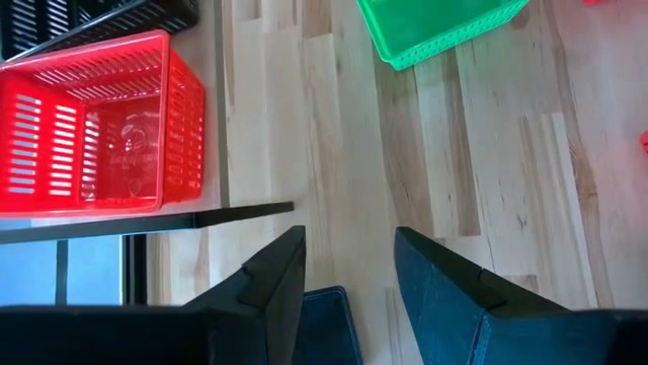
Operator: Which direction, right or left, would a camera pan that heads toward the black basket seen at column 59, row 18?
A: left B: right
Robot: A: left
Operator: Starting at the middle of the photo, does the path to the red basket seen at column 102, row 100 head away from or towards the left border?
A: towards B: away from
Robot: A: towards
